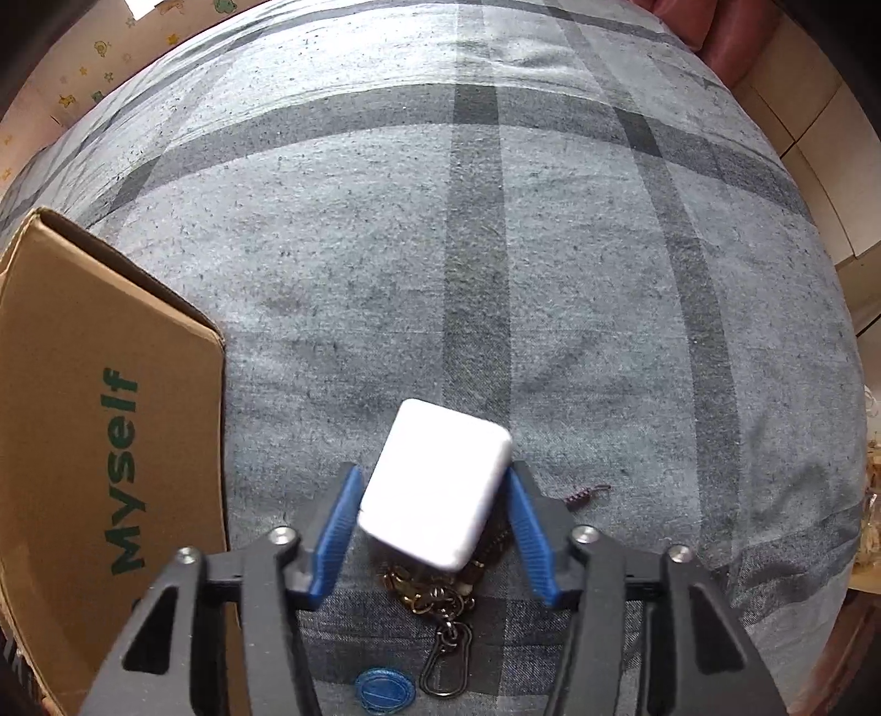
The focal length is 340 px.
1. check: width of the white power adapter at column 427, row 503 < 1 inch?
no
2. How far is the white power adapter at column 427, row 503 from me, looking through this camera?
I'd estimate 10.4 centimeters.
